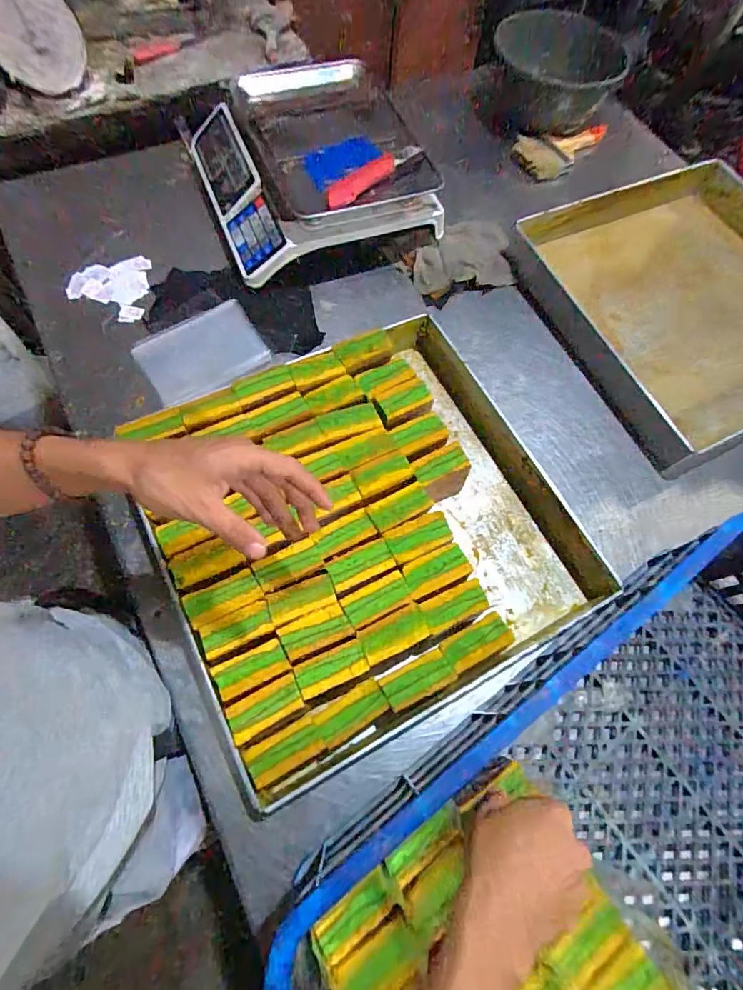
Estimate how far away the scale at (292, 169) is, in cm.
74.3
